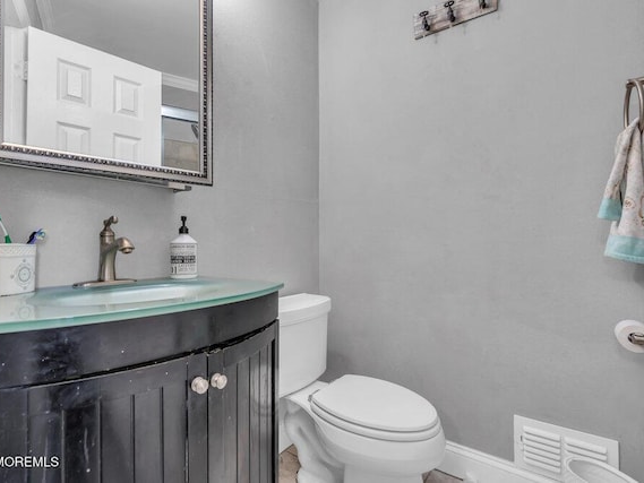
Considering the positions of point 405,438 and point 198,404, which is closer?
point 198,404

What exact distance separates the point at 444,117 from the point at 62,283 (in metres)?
1.60

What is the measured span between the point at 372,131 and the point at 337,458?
1.46 m

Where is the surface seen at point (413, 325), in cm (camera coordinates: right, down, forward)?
(43, 40, 164)

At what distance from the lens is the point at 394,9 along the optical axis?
1718 millimetres

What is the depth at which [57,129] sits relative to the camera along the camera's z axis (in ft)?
3.17

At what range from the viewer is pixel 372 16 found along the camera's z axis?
70.4 inches

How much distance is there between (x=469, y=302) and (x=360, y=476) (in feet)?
2.66

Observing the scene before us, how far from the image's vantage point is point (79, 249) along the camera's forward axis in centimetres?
103

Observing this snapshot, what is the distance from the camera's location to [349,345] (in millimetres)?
1861

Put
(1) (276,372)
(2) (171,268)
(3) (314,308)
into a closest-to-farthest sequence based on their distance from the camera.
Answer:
(1) (276,372) < (2) (171,268) < (3) (314,308)

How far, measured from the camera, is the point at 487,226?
1460 millimetres

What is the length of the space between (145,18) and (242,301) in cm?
108

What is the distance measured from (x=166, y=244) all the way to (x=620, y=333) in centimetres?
156

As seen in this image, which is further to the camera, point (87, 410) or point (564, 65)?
point (564, 65)

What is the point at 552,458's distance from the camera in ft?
4.29

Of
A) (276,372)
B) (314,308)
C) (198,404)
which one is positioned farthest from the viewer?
(314,308)

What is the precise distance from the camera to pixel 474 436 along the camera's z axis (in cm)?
148

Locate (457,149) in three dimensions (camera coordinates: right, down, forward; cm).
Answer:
(60, -40, 153)

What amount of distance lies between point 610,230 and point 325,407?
3.73 ft

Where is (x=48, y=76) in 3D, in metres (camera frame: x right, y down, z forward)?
(-0.78, -0.47, 0.95)

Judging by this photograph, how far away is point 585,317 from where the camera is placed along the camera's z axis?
4.16 ft

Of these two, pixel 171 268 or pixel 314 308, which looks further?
pixel 314 308
